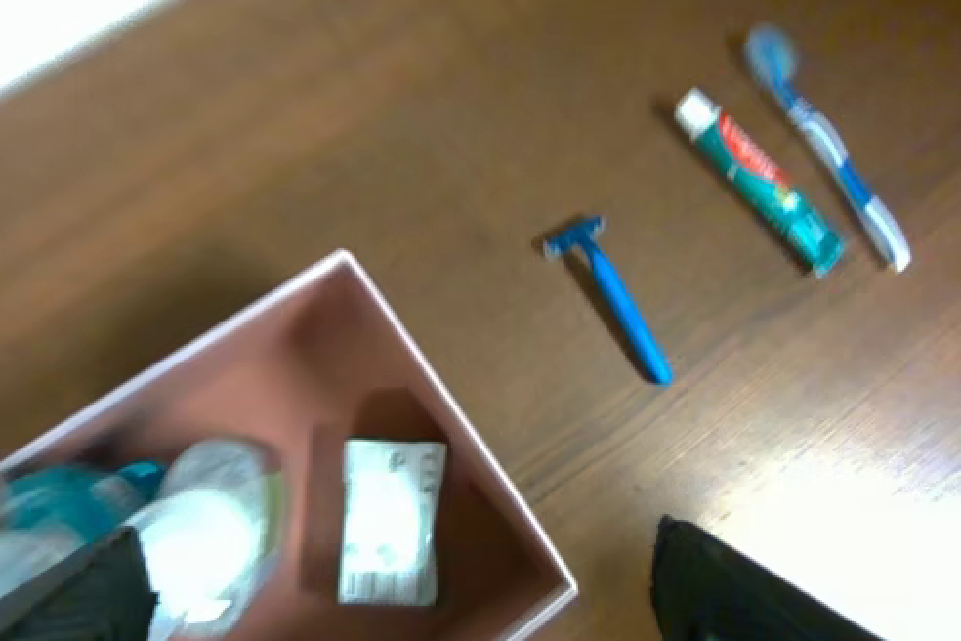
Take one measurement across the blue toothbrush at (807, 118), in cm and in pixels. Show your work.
Actual size ≈ 19.5 cm
Edges: (754, 28), (897, 271)
Apparent size = sqrt((897 - 754)^2 + (271 - 28)^2) = 282 px
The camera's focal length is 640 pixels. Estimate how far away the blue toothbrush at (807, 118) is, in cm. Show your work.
Depth = focal length * actual size / apparent size = 640 * 19.5 / 282 = 44.3 cm
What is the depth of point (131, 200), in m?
0.400
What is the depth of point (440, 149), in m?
0.420
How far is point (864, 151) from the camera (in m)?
0.440
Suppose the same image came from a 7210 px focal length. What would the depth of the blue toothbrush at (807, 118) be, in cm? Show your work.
Depth = focal length * actual size / apparent size = 7210 * 19.5 / 282 = 498.6 cm
